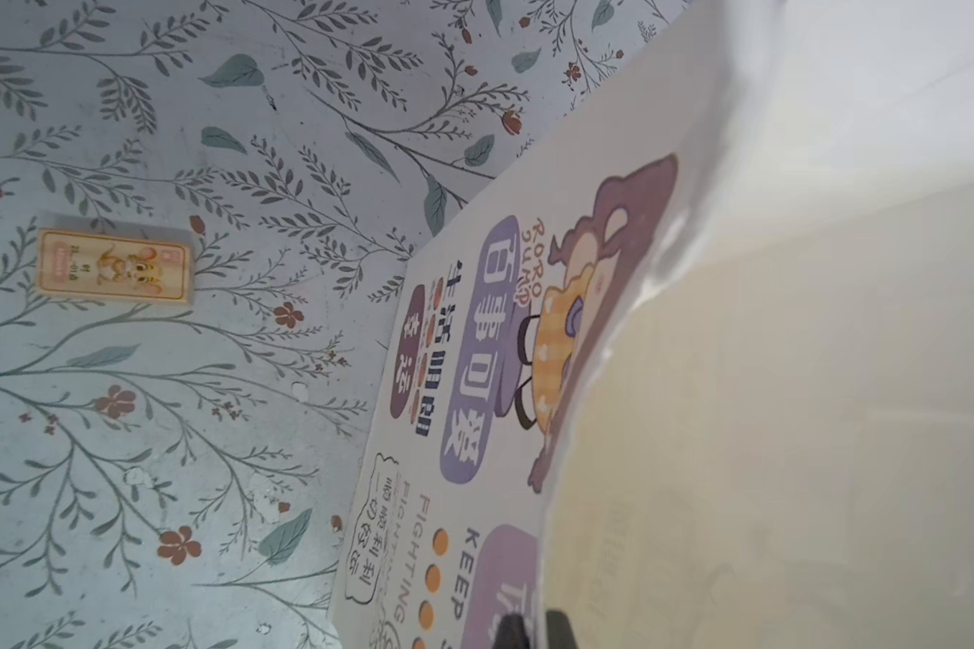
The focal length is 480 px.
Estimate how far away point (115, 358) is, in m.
0.252
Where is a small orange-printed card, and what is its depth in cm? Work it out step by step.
Pixel: (87, 266)
Opposite edges: (112, 299), (117, 238)
Span in the image = √((117 − 112)² + (299 − 238)²) = 61 px
Actual span ≈ 2.9 cm
Distance from the camera = focal length × actual span / span in the image = 480 × 2.9 / 61 = 22.8 cm
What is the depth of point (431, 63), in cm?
33.6
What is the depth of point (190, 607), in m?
0.257
